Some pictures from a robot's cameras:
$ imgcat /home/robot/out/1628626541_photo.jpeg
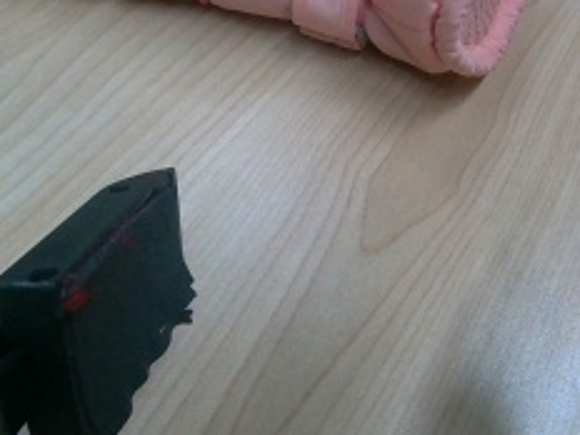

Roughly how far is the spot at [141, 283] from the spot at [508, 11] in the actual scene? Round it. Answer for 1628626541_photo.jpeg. Best guess: 6 inches.
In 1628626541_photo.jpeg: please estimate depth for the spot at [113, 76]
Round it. Depth: 7 inches.
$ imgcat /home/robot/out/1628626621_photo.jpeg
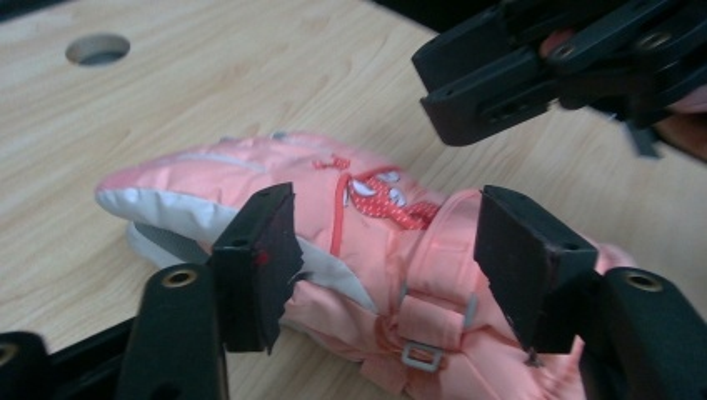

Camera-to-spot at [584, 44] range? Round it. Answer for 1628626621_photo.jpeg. I'd estimate 4 inches.
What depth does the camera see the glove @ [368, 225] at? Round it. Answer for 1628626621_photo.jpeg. Roughly 6 inches from the viewpoint.
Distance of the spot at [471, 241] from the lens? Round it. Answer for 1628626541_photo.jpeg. 5 inches, roughly.
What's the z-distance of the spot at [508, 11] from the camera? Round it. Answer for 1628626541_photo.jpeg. That's 7 inches.
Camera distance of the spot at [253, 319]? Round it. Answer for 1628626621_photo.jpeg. Its depth is about 3 inches.
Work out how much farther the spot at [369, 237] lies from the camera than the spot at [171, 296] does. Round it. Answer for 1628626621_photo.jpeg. By about 3 inches.
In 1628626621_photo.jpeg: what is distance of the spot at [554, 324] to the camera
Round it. The spot at [554, 324] sits about 3 inches away.
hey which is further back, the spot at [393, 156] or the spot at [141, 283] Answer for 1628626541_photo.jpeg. The spot at [393, 156].
